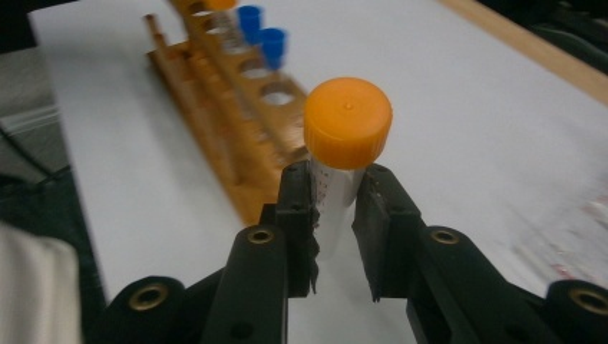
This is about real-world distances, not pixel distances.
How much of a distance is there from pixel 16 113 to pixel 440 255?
151.9cm

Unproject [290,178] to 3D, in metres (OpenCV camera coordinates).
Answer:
(-0.004, 0.002, 0.093)

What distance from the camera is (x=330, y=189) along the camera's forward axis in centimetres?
8.0

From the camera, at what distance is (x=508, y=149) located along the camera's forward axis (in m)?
0.298

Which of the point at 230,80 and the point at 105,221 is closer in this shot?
the point at 230,80

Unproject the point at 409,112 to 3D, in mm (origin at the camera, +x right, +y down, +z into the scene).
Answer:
(109, -61, 320)

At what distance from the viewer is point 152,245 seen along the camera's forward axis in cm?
22.6

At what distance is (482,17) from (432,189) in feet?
1.213

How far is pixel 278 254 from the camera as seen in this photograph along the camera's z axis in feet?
0.213

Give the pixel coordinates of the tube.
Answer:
(342, 172)

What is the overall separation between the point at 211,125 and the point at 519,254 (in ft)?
0.814

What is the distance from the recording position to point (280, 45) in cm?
17.2

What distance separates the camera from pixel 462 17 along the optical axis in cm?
43.5

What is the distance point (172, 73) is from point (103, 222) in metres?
0.132

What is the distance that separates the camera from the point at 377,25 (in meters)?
0.413

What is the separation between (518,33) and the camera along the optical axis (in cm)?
45.7

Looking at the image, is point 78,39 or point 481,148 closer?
point 481,148

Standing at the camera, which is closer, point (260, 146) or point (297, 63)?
point (260, 146)
